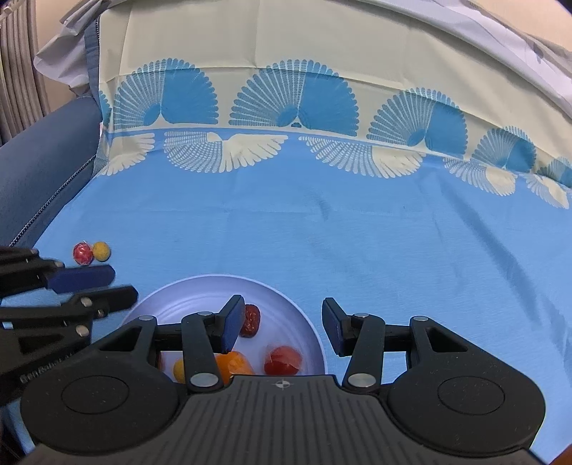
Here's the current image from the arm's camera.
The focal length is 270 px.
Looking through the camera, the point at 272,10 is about 39.3 centimeters away.
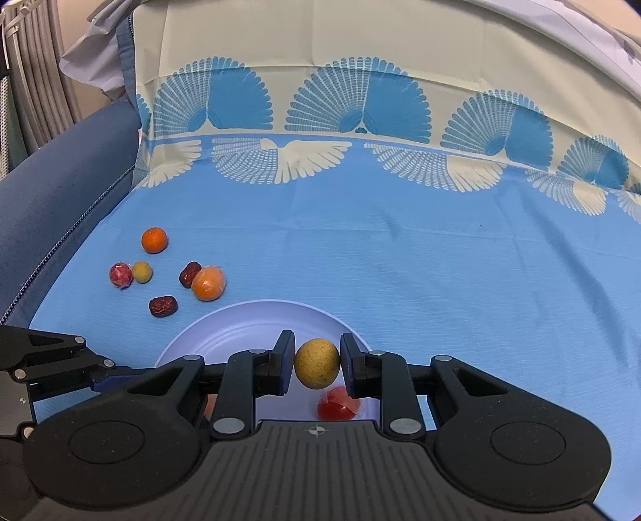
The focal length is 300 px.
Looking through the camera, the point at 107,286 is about 32.6 centimeters away.
